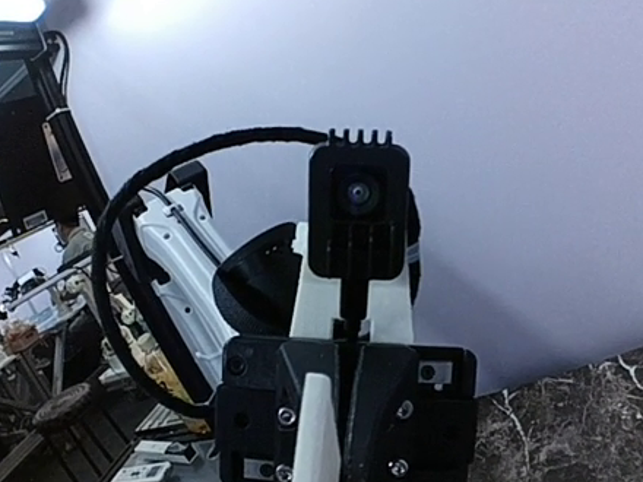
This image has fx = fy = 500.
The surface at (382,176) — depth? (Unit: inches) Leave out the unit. 7.0
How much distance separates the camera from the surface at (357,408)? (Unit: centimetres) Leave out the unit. 13.7
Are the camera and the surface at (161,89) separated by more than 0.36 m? yes
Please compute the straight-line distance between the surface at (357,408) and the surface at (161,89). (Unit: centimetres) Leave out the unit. 63.3
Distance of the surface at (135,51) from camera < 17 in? no
